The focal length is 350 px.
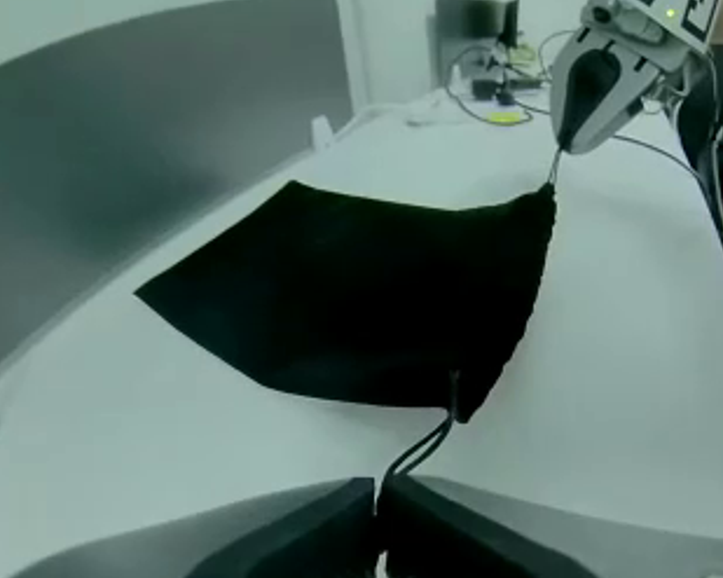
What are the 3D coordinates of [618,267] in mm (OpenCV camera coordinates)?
(223, -20, 265)

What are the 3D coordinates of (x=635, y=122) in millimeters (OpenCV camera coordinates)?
(543, -340, 561)

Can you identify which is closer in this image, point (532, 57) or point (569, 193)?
point (569, 193)

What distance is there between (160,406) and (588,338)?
0.307 meters

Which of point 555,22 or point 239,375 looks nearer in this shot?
point 239,375

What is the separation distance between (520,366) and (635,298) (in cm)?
12.5

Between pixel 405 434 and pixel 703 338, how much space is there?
231 millimetres

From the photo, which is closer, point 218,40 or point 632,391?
point 632,391

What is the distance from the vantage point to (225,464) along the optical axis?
0.627ft

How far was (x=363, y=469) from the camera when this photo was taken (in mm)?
179

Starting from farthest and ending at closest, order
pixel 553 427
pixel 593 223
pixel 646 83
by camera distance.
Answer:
pixel 593 223 → pixel 646 83 → pixel 553 427

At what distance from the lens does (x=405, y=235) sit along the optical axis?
0.337 m

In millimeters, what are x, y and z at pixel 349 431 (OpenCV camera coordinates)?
(-7, 83, 198)

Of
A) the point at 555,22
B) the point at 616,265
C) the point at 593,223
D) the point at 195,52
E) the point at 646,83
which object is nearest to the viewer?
the point at 646,83

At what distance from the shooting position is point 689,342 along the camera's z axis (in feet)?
0.642

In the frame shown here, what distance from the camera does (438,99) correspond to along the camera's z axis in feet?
2.164

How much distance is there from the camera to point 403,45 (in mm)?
911

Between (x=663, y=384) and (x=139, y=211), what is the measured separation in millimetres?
516

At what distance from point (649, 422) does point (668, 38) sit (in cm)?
28.2

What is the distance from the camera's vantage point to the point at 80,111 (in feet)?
0.937

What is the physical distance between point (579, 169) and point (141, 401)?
0.545m

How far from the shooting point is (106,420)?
0.742 ft

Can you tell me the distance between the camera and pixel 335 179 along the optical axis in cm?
48.4
